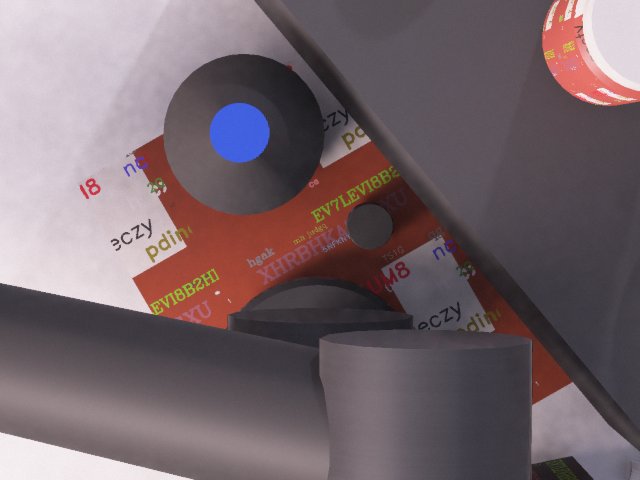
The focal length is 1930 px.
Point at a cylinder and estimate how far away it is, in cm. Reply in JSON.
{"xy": [369, 225], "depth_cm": 125.6}
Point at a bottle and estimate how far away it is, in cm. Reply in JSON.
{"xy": [243, 134], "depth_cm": 97.5}
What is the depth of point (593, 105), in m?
0.98
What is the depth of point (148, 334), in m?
1.02
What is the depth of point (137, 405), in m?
1.00
